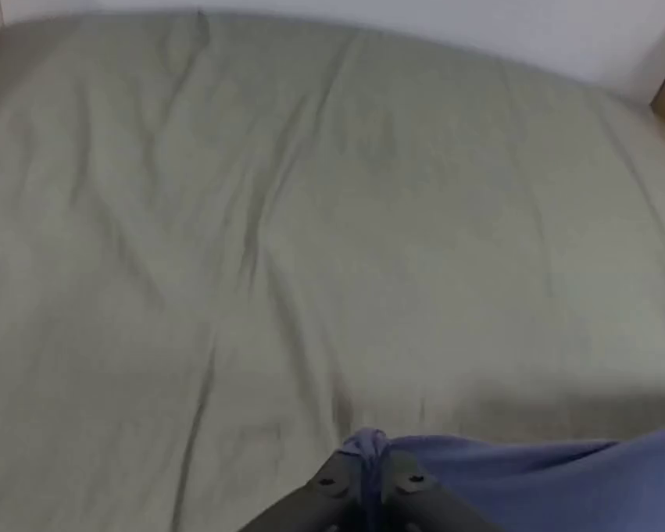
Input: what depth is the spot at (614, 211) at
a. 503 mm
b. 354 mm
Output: a
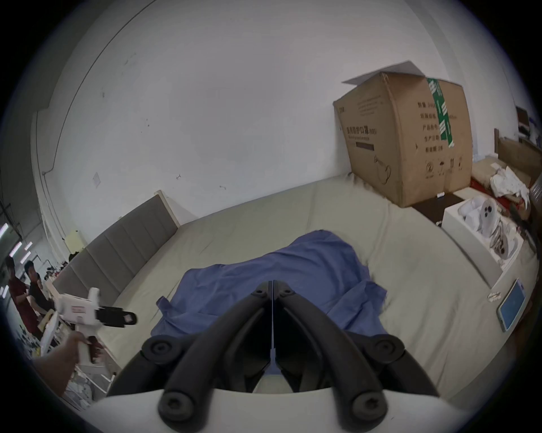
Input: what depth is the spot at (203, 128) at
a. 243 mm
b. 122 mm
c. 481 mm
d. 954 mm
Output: d
